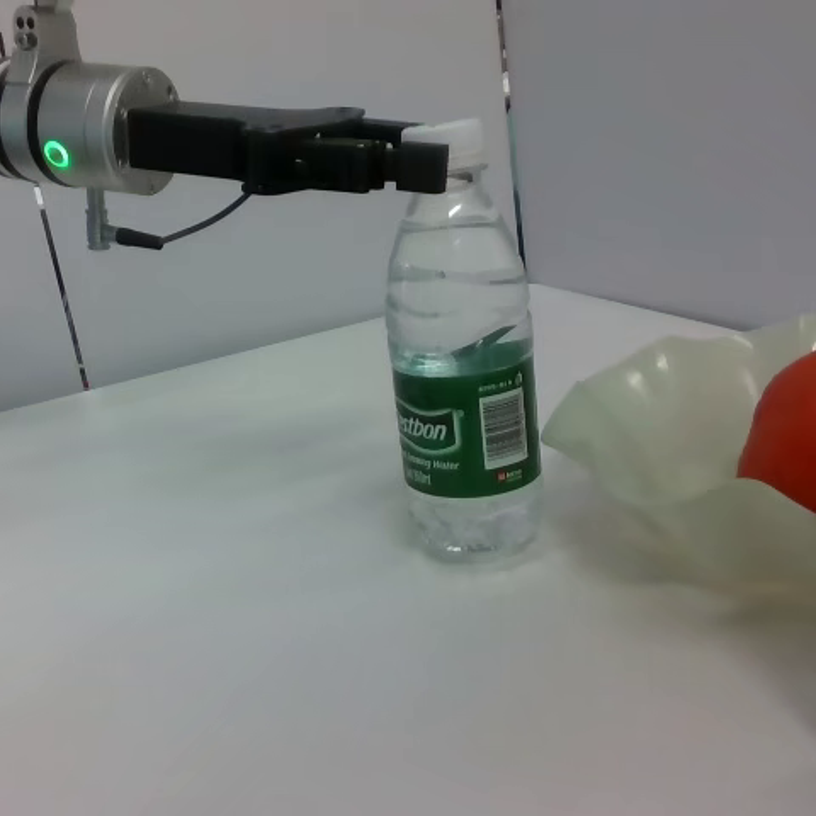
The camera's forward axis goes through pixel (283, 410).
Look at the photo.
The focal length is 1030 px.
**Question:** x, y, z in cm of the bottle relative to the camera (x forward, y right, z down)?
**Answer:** 40.0, 6.9, -3.6

